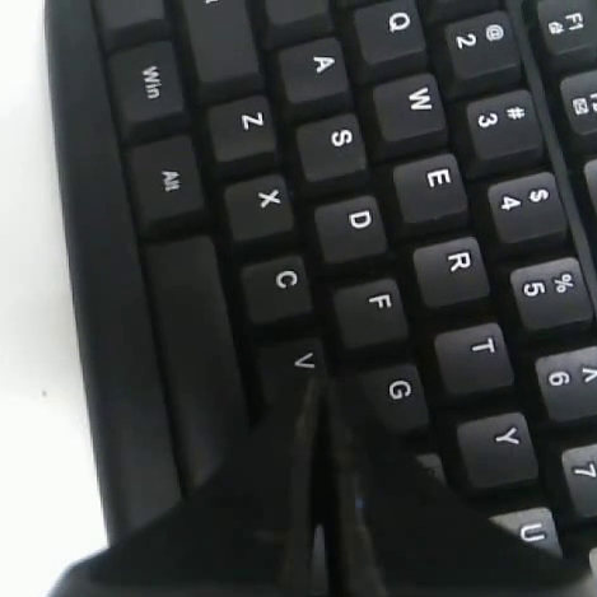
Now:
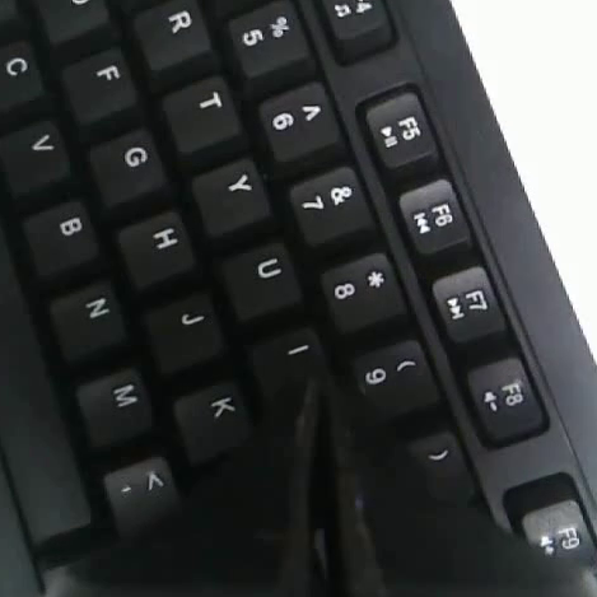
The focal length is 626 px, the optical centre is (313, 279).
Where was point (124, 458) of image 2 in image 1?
out of view
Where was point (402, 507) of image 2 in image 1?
on the gripper
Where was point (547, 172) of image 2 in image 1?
out of view
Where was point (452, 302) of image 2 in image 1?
out of view
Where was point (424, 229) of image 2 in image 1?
out of view
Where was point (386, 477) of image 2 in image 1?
on the gripper
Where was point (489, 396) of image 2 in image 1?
out of view
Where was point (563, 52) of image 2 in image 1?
out of view
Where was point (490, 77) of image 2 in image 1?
out of view
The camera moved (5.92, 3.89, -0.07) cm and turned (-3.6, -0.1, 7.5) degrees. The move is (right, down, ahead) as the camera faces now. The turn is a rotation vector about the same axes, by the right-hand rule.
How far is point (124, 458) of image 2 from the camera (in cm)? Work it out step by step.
Match in image 1: out of view, so can't triangulate
Estimated depth: about 13.3 cm
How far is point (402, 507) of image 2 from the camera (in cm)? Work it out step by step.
Match in image 1: it moves with the camera, so can't triangulate
Estimated depth: about 7.1 cm
